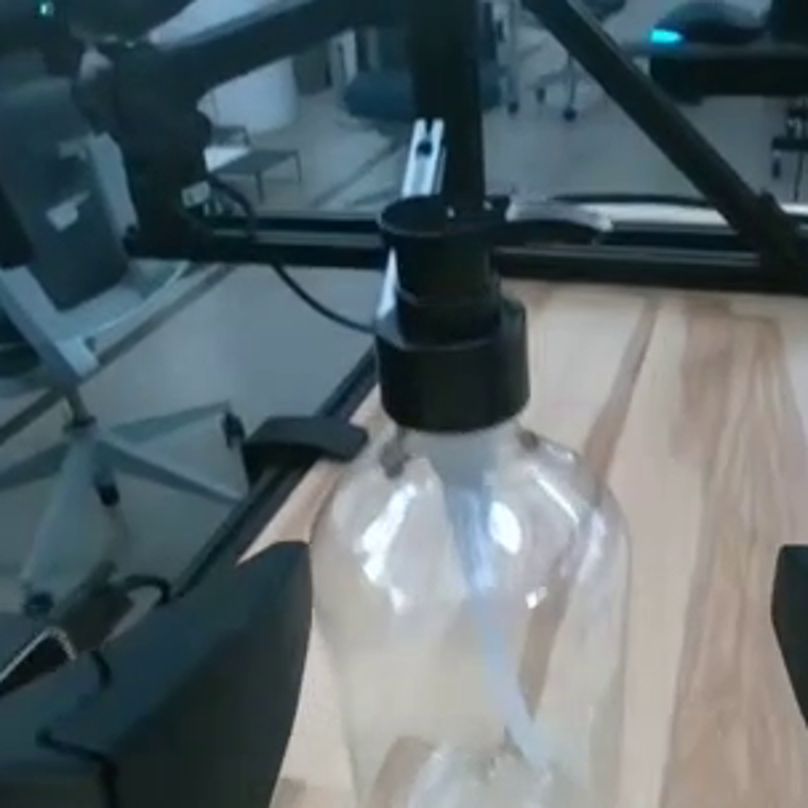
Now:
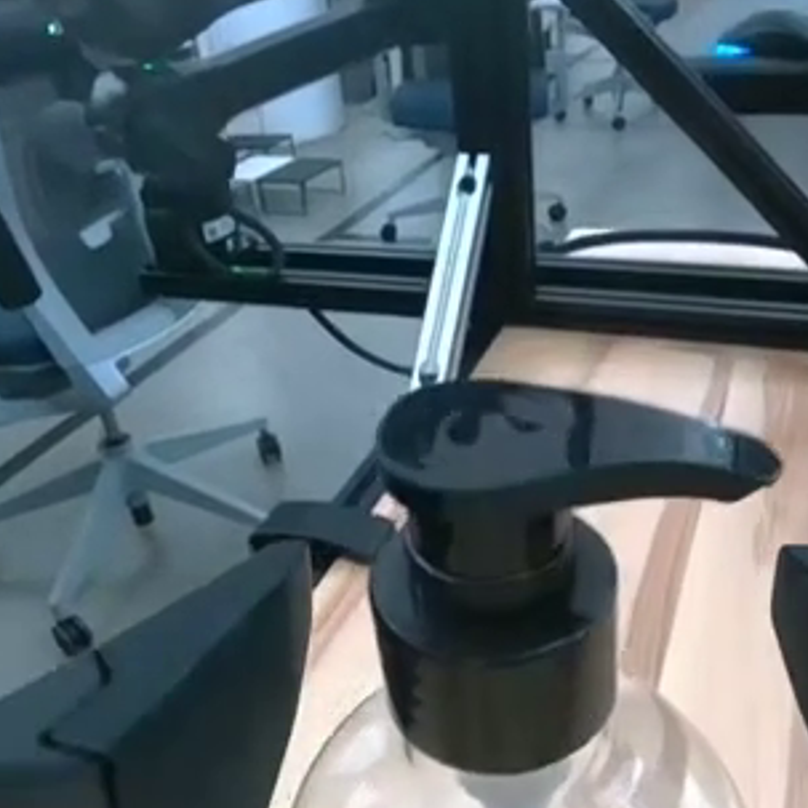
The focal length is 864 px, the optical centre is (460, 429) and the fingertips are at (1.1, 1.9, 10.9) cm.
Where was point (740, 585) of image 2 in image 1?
[659, 469]
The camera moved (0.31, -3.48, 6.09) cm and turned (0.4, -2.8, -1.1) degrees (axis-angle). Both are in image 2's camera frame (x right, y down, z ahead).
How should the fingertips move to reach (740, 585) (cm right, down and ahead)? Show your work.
Match in image 1: (659, 469)
Lens distortion: small
Without the rotation = (659, 469) rotated by (-0.4, 2.8, 1.1) degrees = (703, 480)
Disparity in y = 480 - 585 = -105 px
Pixels from centre = 480 - 429 = 51 px
Depth = (focal length · move down - pixels from centre · move ahead) / disparity = (864 · (-3.48) - 51 · 6.09) / (-105) = (-3006.72 - 310.59) / (-105) = -3317.31 / (-105) = 31.6 cm
Right of the camera = (x - centre x) · depth / focal length = (740 - 460) · 31.6 / 864 = 10.2 cm
Down from the camera = (y - centre y) · depth / focal length = (585 - 429) · 31.6 / 864 = 5.7 cm
From the fingertips = (right, down, depth) - fingertips = (10.2, 5.7, 31.6) - (1.1, 1.9, 10.9) = (9.1, 3.8, 20.7) cm
Between the fingers? no
